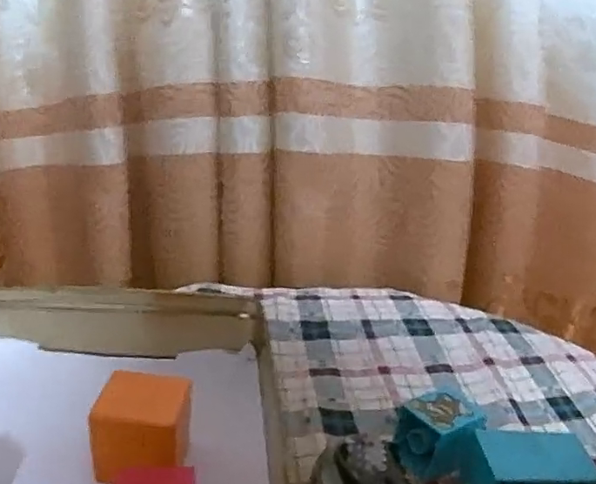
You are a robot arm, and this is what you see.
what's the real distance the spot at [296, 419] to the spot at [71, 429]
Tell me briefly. Close to 12.5 centimetres.
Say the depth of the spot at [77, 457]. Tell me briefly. 22.2 centimetres.
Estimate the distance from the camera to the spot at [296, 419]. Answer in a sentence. The depth is 28.9 centimetres.
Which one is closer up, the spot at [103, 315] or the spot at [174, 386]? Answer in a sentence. That's the spot at [174, 386].
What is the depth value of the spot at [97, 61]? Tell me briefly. Maybe 43.0 centimetres.
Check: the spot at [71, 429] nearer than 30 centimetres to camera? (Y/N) Y
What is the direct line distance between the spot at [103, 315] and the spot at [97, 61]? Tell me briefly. Estimated: 24.5 centimetres.
